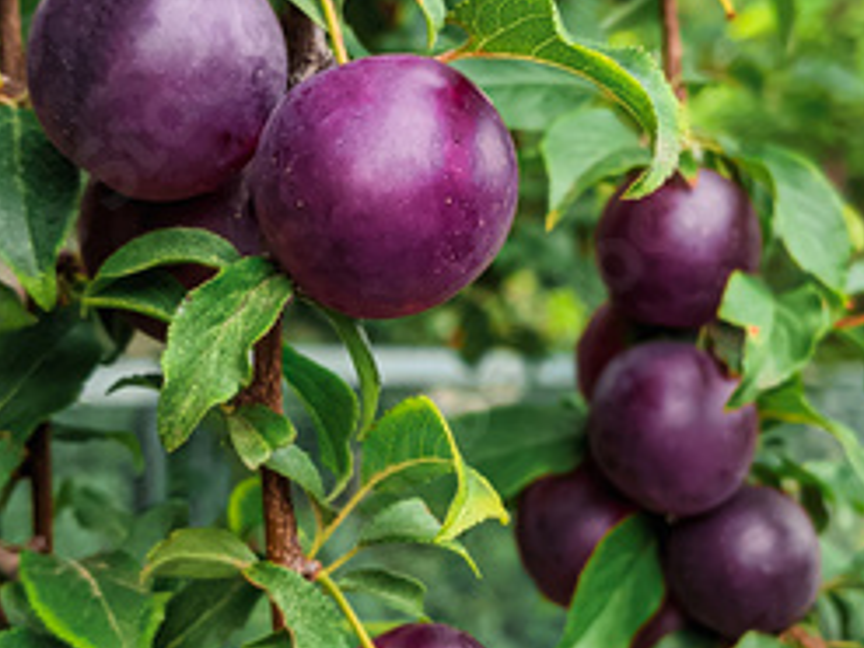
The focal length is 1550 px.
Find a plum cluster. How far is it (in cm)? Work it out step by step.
Position in the image: (257, 141)
Edge pixels: (33, 26), (501, 243)
Span in the image = sqrt((501 - 33)**2 + (243 - 26)**2) = 516 px
Actual span ~ 6.9 cm
Depth = focal length * actual span / span in the image = 1550 * 6.9 / 516 = 20.7 cm
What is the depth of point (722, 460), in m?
0.30
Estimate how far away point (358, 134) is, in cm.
19.4
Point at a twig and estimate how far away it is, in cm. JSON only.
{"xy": [278, 530], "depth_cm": 22.1}
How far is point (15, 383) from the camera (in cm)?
24.3
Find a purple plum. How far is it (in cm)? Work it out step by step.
Position in the image: (386, 187)
Edge pixels: (274, 253), (498, 113)
Span in the image = sqrt((498 - 274)**2 + (253 - 113)**2) = 264 px
Actual span ~ 3.4 cm
Depth = focal length * actual span / span in the image = 1550 * 3.4 / 264 = 20.0 cm
